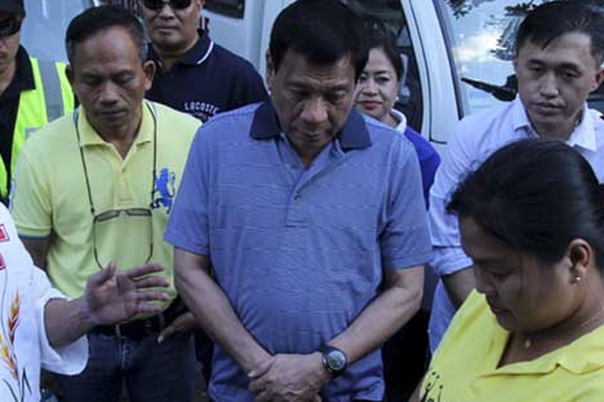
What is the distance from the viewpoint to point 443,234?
108 inches

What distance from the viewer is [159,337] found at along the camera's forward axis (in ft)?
9.30

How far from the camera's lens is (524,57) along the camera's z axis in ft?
9.12

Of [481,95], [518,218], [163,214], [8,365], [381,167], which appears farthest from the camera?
[481,95]

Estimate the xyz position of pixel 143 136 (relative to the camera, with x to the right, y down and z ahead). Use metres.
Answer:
(-0.50, -0.20, 2.80)

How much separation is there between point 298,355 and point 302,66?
73 cm

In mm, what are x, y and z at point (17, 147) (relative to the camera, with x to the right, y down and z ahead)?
(-1004, -189, 3113)

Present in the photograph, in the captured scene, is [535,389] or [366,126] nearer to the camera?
[535,389]

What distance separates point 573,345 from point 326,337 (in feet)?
2.84

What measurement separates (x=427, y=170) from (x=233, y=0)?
96.4 inches

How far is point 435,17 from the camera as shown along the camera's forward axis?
4057 mm

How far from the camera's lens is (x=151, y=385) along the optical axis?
290cm

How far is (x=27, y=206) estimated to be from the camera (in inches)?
104

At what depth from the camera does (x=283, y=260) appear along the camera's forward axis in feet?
7.36

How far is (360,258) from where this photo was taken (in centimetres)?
230

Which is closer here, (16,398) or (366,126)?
(16,398)

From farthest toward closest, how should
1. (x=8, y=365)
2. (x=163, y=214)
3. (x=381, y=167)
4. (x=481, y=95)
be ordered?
(x=481, y=95) > (x=163, y=214) > (x=381, y=167) > (x=8, y=365)

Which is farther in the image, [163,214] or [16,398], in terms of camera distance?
[163,214]

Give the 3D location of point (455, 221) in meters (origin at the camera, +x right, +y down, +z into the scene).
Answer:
(0.47, 0.06, 2.74)

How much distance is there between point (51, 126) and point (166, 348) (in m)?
0.80

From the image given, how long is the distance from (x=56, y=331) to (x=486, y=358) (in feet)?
3.33

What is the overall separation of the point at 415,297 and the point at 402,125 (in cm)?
100

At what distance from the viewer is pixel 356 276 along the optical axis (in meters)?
2.30
